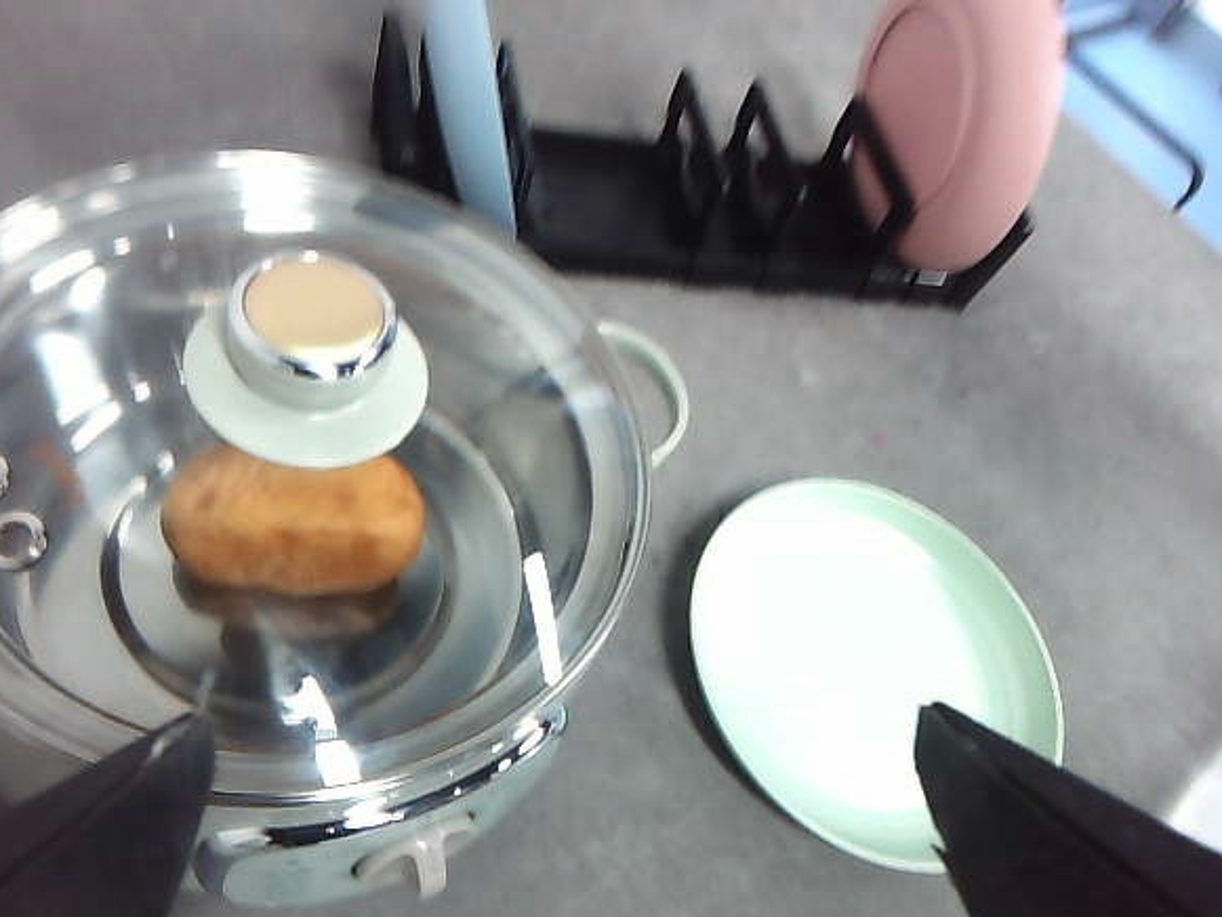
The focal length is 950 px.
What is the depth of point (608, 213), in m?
0.618
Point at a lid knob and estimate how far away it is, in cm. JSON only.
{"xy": [314, 324], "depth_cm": 26.9}
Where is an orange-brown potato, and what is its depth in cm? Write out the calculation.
Position in the image: (291, 522)
Endpoints: (160, 515), (424, 531)
Size in the image = sqrt((424 - 160)^2 + (531 - 515)^2) = 264 px
Physical size ≈ 9.4 cm
Depth = focal length * physical size / size in the image = 950 * 9.4 / 264 = 33.8 cm
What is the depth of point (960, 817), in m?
0.102
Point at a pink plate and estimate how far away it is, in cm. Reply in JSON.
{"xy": [960, 116], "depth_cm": 54.0}
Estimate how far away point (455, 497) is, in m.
0.438
